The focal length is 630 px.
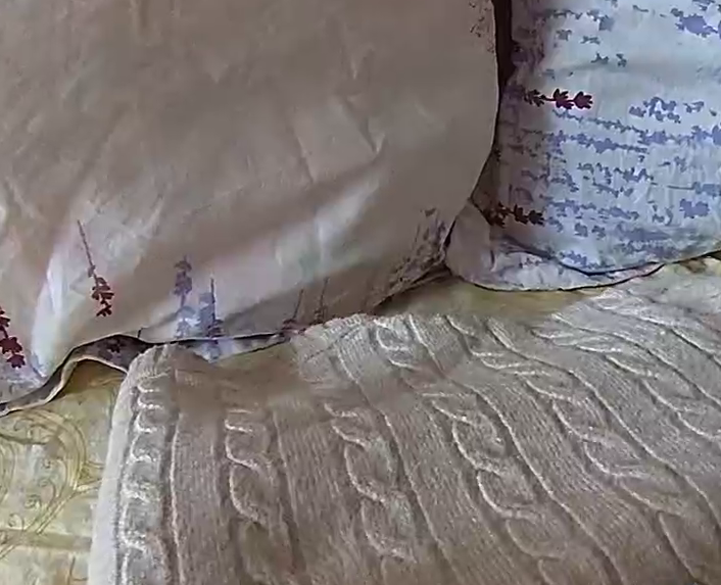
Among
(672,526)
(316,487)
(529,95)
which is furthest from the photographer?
(529,95)

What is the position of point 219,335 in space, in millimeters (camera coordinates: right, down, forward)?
(-65, 18, 283)

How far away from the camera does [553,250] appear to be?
32.3cm

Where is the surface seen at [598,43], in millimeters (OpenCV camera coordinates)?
(104, -123, 266)

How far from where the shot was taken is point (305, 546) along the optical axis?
135 mm

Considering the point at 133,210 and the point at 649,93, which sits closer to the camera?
the point at 133,210

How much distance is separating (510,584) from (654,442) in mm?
61

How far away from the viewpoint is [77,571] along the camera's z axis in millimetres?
196

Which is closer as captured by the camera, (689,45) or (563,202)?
(689,45)

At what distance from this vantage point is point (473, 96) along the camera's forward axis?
0.270 m

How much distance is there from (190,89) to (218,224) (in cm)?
5.4

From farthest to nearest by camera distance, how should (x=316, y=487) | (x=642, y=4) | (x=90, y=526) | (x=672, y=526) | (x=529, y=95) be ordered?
(x=529, y=95) > (x=642, y=4) > (x=90, y=526) > (x=316, y=487) > (x=672, y=526)

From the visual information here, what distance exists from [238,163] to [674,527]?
0.191 meters

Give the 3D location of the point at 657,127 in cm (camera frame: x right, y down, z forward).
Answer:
(13.9, -8.8, 27.8)

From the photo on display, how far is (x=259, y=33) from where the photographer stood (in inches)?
8.51

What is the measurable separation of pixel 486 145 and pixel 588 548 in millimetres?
211

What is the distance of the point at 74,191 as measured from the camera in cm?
21.3

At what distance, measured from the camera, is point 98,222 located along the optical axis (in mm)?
223

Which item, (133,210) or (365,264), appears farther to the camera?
(365,264)

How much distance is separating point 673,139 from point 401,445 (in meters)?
0.218

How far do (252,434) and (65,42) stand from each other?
149mm

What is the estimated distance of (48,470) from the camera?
9.52 inches

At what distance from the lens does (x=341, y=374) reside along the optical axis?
212 millimetres
